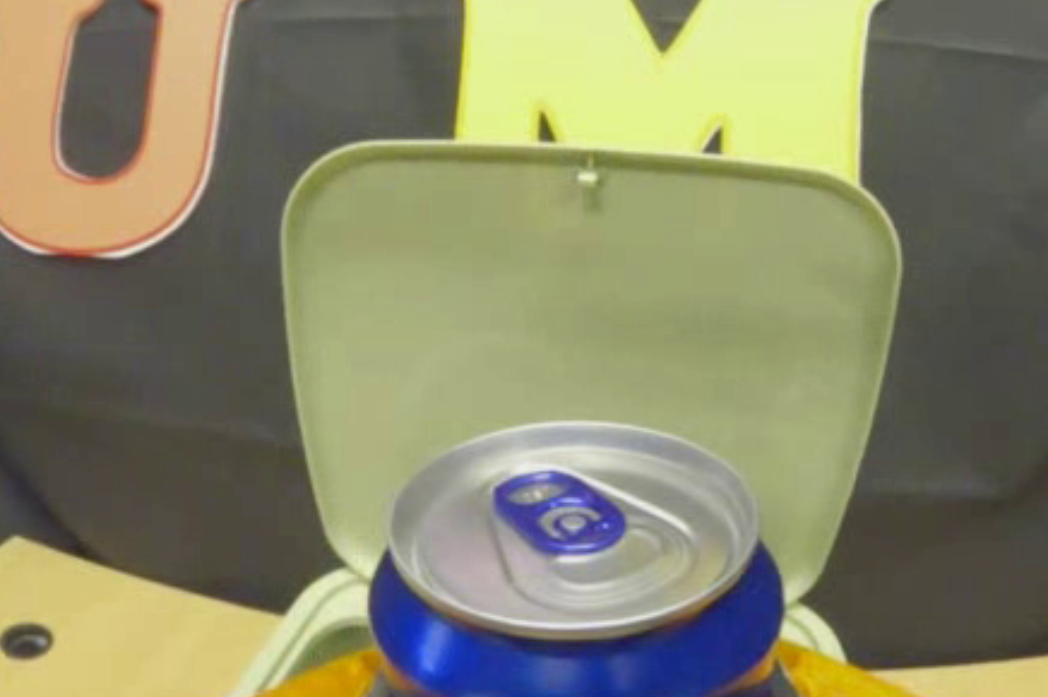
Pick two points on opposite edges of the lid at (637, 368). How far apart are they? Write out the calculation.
True size ≈ 19.2 cm
Edges: (289, 347), (877, 383)
Apparent size = √((877 − 289)² + (383 − 347)²) = 589 px
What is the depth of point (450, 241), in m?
0.223
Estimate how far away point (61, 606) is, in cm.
54.6
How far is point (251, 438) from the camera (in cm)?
59.0
